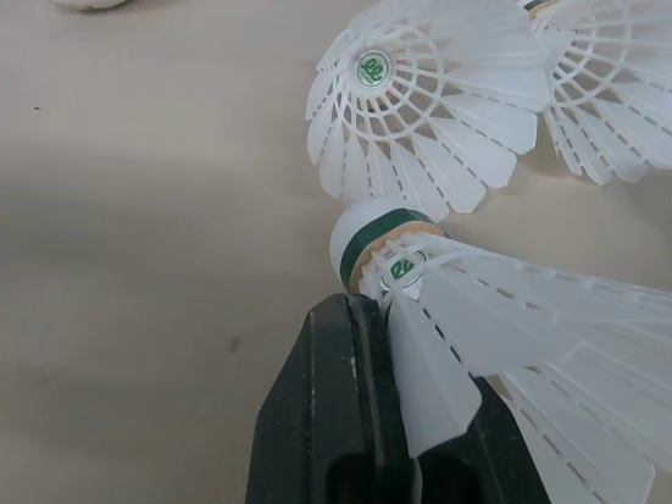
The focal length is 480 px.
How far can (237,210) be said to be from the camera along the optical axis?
16.3 cm

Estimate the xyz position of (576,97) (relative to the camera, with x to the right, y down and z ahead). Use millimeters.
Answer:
(90, -58, 181)

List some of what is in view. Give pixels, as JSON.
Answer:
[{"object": "shuttlecock", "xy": [505, 332]}]

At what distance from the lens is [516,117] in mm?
158

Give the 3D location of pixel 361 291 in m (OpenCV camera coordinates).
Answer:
(0.006, 0.009, 0.105)

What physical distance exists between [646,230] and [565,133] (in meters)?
0.04

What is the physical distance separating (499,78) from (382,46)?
0.04m

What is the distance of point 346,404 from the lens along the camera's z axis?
0.06 m

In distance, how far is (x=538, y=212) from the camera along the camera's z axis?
0.567 feet

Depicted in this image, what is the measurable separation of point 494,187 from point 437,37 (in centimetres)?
5.2

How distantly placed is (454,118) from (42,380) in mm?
146

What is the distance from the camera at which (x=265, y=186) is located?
0.563 feet

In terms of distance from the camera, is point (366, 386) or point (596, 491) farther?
point (596, 491)

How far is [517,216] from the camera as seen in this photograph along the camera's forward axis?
0.17m

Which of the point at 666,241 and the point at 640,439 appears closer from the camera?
the point at 640,439

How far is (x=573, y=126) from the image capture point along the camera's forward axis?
0.590 ft

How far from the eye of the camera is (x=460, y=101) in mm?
162

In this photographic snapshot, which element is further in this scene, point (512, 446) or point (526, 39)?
point (526, 39)
